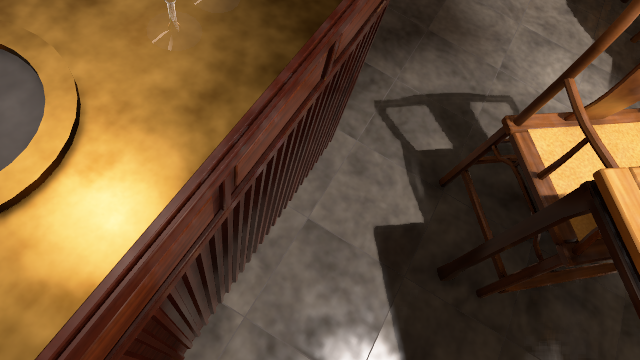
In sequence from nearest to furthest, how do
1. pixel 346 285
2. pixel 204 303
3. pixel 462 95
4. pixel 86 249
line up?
pixel 86 249
pixel 204 303
pixel 346 285
pixel 462 95

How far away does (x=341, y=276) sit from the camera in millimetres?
1382

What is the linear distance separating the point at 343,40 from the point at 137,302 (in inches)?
19.47

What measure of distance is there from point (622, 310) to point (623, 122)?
716 mm

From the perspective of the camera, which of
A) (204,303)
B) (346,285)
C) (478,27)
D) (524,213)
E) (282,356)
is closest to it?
(204,303)

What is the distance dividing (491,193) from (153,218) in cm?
150.0

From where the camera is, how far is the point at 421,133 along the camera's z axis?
171.4 cm

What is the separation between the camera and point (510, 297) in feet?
4.81

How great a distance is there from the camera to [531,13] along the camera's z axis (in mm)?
2217

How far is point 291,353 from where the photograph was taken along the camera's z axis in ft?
4.09

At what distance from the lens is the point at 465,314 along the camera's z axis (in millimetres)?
1407

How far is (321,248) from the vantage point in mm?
1412

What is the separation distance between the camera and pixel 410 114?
174.8 cm

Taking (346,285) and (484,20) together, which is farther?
(484,20)

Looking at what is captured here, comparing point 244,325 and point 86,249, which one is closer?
point 86,249

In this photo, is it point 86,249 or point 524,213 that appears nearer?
point 86,249

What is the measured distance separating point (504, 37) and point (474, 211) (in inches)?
44.15

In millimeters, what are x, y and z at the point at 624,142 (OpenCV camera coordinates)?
(943, -116, 1280)

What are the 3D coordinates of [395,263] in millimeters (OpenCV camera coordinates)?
(263, 291, 1439)

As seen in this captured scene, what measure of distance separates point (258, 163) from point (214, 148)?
159 millimetres

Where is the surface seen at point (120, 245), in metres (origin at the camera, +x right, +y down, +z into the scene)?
(-0.190, 0.063, 0.395)

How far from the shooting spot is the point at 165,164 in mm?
440

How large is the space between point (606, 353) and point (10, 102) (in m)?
1.80
